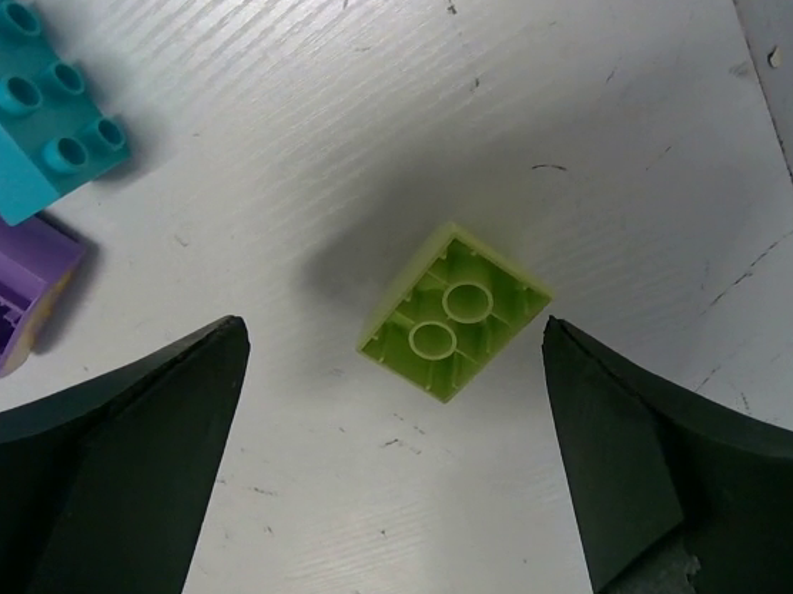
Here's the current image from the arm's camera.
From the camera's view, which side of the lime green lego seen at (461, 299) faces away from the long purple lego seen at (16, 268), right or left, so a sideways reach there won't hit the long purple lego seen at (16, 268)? Right.
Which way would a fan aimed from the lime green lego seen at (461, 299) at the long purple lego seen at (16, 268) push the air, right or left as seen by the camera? Left.
